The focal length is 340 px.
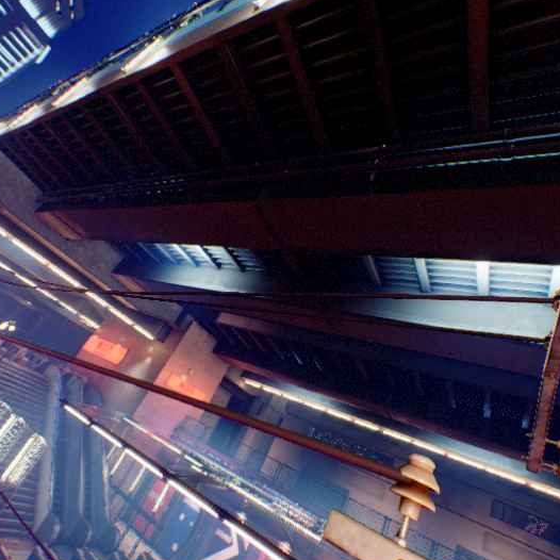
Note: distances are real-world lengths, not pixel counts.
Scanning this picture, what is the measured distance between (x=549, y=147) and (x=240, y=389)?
113 ft

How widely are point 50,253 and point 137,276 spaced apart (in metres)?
5.57

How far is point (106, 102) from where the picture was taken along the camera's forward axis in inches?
484

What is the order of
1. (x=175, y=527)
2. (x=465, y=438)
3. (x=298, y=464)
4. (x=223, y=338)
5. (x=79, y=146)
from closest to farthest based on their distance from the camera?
(x=79, y=146), (x=465, y=438), (x=175, y=527), (x=223, y=338), (x=298, y=464)

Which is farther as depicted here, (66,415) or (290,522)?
(66,415)

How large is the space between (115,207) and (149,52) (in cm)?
601

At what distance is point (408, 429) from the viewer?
24.2 m

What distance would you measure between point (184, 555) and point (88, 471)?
27.7 feet

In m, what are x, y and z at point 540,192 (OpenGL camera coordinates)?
(4.52, 1.51, -5.88)

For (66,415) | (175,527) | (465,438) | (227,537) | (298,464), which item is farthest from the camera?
(298,464)

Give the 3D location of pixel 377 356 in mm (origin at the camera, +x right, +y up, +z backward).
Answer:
(5668, -4455, -19335)

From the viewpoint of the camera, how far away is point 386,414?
2183 centimetres

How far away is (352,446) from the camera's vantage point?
4112 centimetres

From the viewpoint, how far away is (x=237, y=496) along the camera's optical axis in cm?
2191

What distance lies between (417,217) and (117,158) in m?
12.5

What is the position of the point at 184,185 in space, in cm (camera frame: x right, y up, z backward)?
(-317, 311, -1172)

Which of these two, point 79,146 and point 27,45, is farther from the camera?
point 27,45

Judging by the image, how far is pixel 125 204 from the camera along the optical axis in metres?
14.2

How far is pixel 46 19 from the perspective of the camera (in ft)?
277

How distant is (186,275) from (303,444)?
1858cm

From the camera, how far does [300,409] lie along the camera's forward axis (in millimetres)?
46272

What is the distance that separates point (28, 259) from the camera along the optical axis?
31479mm
